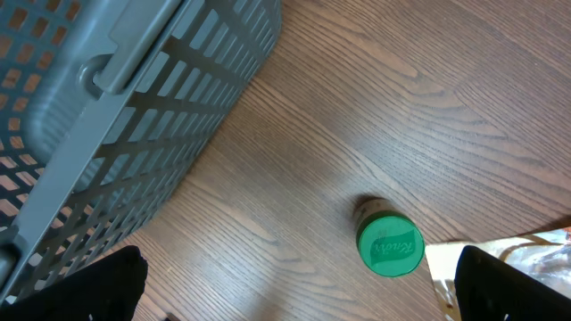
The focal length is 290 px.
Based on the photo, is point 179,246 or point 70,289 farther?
point 179,246

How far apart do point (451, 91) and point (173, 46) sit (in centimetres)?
33.1

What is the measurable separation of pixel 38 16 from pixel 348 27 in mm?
377

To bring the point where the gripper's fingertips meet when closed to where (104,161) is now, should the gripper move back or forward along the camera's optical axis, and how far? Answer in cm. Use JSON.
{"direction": "forward", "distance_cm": 7.7}

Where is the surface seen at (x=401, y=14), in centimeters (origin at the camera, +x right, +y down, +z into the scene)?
(14.1, -18.2, 35.7)

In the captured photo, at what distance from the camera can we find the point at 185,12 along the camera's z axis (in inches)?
5.64

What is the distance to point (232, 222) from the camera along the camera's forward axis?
0.409m

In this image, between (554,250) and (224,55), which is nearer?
(224,55)

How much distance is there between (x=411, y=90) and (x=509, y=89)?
114 mm

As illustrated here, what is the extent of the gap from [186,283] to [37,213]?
317 mm

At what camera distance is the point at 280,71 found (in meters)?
0.383

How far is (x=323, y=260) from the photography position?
394 mm

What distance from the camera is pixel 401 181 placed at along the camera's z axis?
371 mm

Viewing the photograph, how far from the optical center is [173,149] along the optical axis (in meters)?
0.266

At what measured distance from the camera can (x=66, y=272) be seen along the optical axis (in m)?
0.230

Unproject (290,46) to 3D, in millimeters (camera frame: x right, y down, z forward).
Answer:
(4, -150, 379)

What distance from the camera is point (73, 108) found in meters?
0.417

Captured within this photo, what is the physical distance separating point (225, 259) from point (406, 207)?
0.259 m

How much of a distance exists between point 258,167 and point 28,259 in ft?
0.870

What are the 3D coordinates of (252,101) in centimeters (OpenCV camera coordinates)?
(-4.7, -8.1, 39.1)

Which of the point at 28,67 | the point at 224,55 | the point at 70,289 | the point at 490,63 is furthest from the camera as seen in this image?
the point at 28,67

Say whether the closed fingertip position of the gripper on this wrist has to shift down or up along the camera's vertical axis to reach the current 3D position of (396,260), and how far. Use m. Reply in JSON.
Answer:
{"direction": "down", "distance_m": 0.068}

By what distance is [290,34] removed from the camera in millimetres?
378

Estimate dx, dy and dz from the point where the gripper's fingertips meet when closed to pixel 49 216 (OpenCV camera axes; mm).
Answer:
(-123, -5, 54)

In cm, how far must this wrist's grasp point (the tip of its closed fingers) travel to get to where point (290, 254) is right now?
32.0

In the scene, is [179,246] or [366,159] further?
[179,246]

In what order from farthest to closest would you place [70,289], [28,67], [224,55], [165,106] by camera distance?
[28,67] → [224,55] → [165,106] → [70,289]
